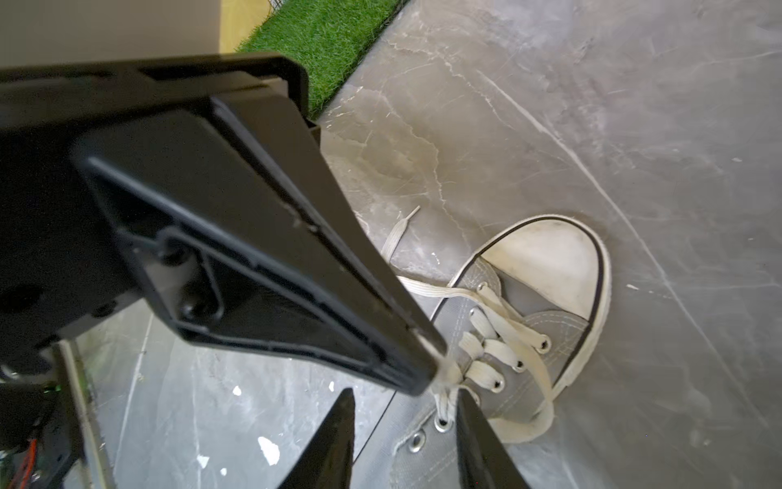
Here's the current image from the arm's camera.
how far is the sneaker near (x=519, y=314) away from the gripper tips
Answer: Right now, the sneaker near (x=519, y=314) is 0.095 m from the gripper tips.
